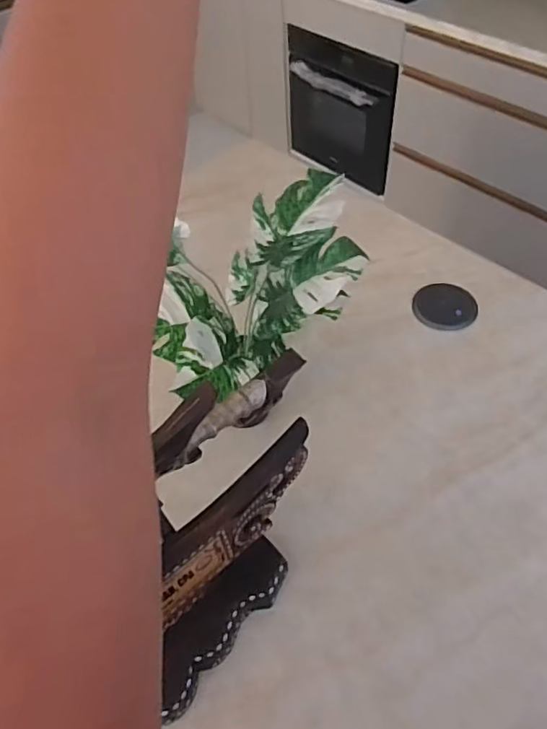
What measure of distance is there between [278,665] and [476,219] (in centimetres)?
174.3

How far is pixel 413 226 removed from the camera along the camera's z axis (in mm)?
1201

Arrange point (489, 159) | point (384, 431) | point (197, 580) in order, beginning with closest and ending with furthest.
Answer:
point (197, 580), point (384, 431), point (489, 159)

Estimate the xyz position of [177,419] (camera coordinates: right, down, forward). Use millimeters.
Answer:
(-88, 51, 522)

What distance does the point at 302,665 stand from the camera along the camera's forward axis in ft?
2.259

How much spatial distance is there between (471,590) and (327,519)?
20.1cm

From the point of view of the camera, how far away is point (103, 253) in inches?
6.70

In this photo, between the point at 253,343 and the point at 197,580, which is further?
the point at 253,343

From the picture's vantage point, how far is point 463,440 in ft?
2.826

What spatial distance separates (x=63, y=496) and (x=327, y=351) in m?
0.865

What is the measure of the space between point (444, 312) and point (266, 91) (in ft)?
6.584

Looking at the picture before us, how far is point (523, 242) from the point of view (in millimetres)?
1924

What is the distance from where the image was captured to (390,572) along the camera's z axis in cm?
74.0

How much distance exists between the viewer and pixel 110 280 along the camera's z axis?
0.173 m

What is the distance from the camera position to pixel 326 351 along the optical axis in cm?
100.3

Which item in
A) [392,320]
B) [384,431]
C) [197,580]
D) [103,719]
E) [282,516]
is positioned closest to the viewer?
[103,719]

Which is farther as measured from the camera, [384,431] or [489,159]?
[489,159]

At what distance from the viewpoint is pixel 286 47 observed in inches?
92.47

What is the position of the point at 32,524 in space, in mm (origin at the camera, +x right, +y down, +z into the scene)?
(-62, 41, 147)

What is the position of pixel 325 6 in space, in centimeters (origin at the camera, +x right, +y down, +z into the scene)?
(18.9, -131.4, 208.8)

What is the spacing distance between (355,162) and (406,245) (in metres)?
1.497

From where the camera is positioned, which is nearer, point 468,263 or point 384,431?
point 384,431

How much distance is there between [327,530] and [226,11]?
2.465 metres
